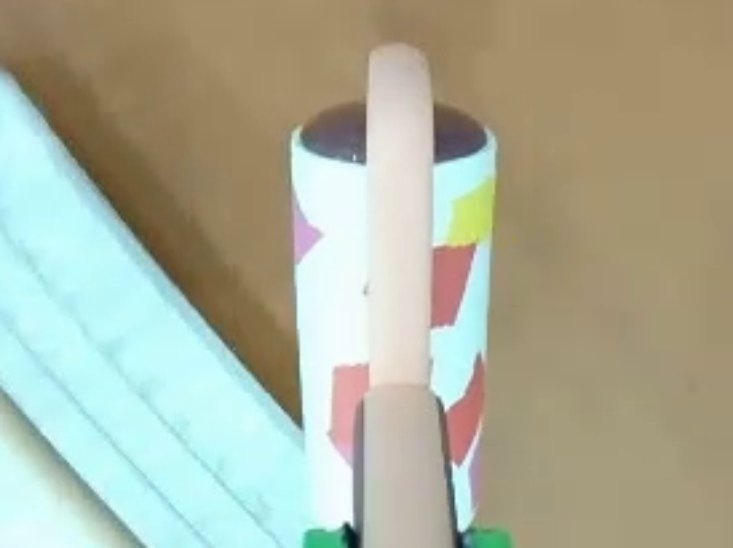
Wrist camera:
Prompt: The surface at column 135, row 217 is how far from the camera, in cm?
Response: 44.6 centimeters.

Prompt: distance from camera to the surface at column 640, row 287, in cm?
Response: That's 39.8 centimeters.

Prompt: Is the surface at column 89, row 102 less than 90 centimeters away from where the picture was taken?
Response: yes

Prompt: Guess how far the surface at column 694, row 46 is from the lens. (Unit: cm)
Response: Maybe 36.0 centimeters.

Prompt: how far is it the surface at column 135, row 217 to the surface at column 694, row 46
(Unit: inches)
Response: roughly 10.2 inches

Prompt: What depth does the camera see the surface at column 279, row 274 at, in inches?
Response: Around 17.2 inches.

